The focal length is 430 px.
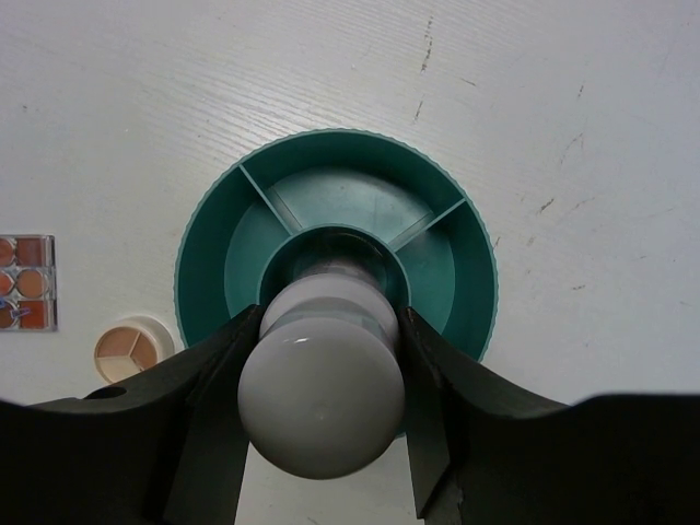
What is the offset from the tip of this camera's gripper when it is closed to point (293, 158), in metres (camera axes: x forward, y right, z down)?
(0.068, -0.022, -0.073)

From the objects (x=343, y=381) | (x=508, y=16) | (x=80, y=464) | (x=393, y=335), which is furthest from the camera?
(x=508, y=16)

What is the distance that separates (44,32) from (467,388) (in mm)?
348

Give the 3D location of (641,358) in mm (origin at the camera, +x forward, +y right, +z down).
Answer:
(294, 202, 62)

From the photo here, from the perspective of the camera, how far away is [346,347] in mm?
91

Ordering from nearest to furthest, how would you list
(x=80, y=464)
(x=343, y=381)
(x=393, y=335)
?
1. (x=80, y=464)
2. (x=343, y=381)
3. (x=393, y=335)

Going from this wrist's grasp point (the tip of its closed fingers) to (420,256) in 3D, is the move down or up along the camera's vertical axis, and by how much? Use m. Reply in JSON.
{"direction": "up", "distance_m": 0.024}

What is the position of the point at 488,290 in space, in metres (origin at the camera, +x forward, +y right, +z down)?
(0.199, 0.064, 0.010)

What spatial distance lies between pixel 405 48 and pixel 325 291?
0.23 meters

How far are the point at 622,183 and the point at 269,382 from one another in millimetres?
293

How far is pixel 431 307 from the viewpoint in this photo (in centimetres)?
23.9

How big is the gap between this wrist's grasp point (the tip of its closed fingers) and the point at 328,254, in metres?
0.03

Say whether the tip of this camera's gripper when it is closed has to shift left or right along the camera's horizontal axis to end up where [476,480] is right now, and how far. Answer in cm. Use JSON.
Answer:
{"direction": "right", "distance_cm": 2.5}

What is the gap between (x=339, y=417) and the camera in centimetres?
9.1

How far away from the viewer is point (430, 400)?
0.09 m

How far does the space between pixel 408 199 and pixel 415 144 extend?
6.0cm

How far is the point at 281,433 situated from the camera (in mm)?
91

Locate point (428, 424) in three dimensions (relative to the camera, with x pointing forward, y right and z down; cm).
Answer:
(8.9, 1.6, 3.2)

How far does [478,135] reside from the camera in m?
0.28

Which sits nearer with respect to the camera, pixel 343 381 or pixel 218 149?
pixel 343 381

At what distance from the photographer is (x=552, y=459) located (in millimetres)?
43

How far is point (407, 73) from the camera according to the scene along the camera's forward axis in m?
0.28

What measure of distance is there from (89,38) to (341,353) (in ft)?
1.00

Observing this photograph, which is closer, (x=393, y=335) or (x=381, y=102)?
(x=393, y=335)

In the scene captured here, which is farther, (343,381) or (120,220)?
(120,220)

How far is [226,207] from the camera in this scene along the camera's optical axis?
22.3 cm

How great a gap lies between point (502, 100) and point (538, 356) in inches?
6.89
